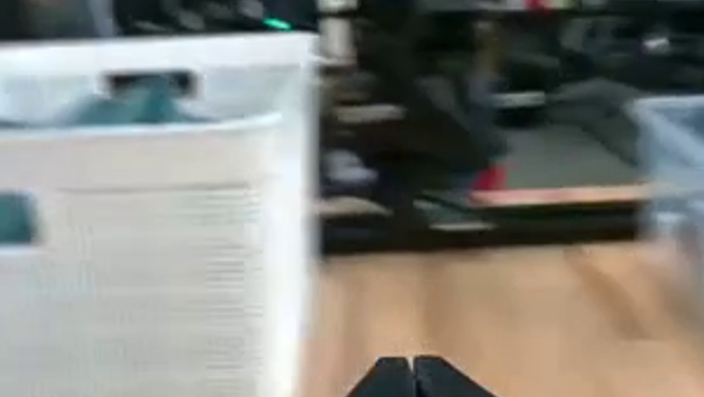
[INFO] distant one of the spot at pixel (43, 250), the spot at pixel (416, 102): The spot at pixel (416, 102).
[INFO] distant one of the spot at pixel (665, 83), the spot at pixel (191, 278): The spot at pixel (665, 83).
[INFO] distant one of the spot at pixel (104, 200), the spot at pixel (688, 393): The spot at pixel (688, 393).
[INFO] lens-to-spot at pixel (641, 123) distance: 65.6cm.
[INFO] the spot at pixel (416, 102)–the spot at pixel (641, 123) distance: 21.0cm.
